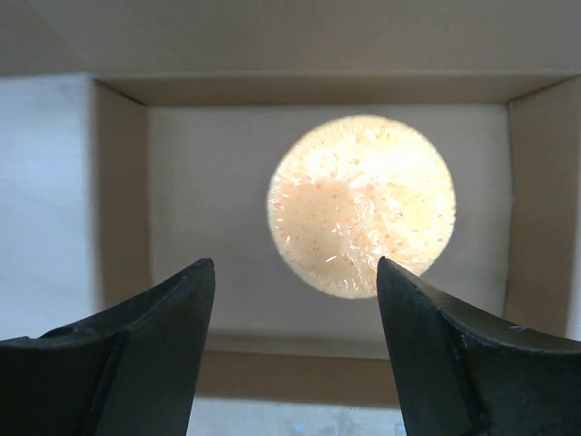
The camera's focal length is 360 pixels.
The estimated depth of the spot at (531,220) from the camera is 21.3 cm.
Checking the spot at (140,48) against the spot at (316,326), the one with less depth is the spot at (140,48).
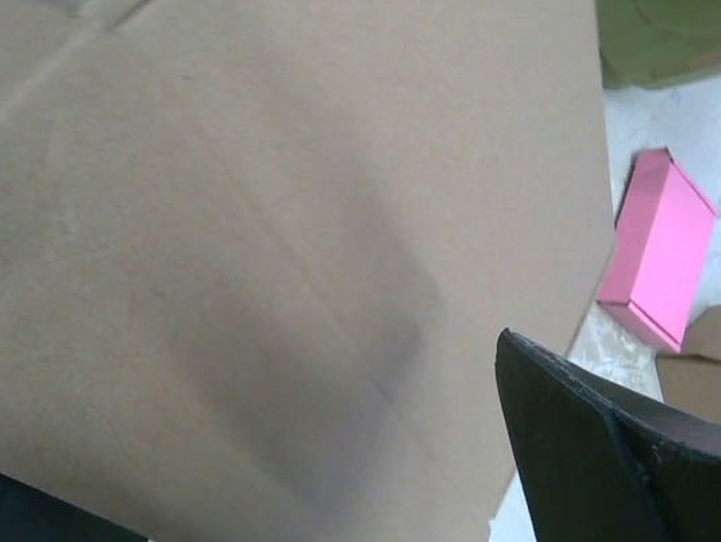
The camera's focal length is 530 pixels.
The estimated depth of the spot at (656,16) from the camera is 32.7 cm.
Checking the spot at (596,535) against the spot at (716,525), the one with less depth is the spot at (716,525).
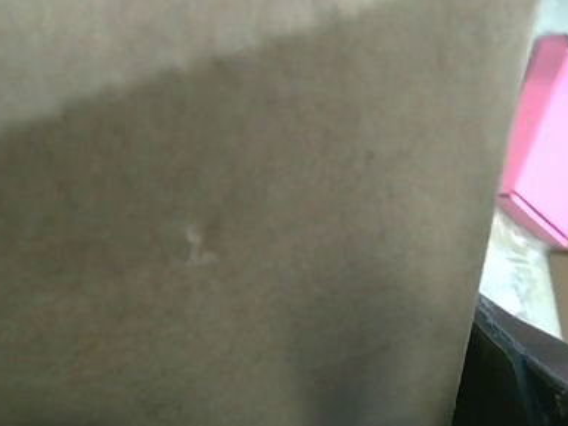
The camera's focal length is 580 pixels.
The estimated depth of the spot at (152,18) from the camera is 4.1 cm.
